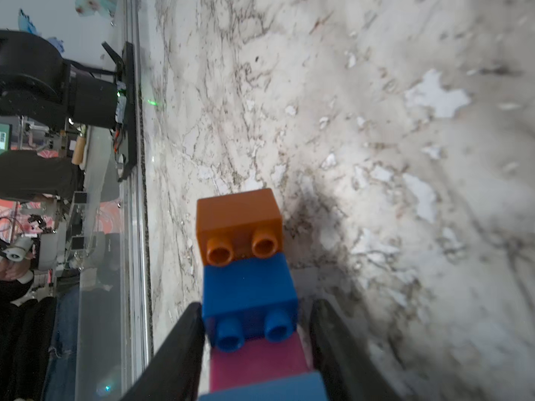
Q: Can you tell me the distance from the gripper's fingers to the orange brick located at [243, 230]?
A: Around 0.032 meters, I'd say.
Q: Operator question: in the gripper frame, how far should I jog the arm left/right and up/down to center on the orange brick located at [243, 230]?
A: It's 0.004 meters left and 0.030 meters up.
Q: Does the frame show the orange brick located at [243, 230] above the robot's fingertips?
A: Yes.
